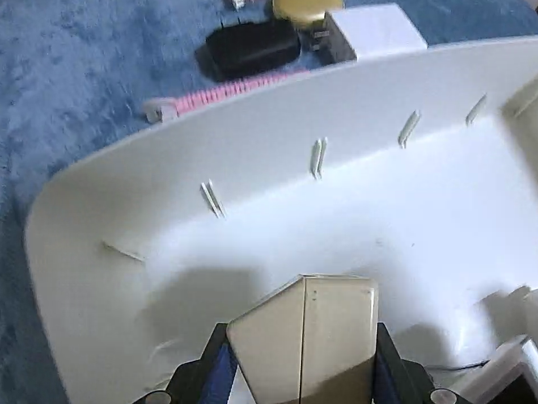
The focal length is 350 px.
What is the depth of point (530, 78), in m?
0.17
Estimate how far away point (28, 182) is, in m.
0.18
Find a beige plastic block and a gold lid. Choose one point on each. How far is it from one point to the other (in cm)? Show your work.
Beige plastic block: at (313, 352), depth ≈ 9.0 cm
Gold lid: at (305, 0), depth ≈ 21.0 cm
Gap in the image plane ≈ 20.7 cm
Depth gap = 21.0 - 9.0 = 12.0 cm
Total distance = √(gap in the image plane² + depth gap²) = √(20.7² + 12.0²) = 23.9 cm
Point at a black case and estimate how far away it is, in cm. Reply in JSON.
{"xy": [249, 49], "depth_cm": 19.0}
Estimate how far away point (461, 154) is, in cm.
20.4
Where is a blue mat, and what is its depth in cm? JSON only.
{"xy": [69, 34], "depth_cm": 21.0}
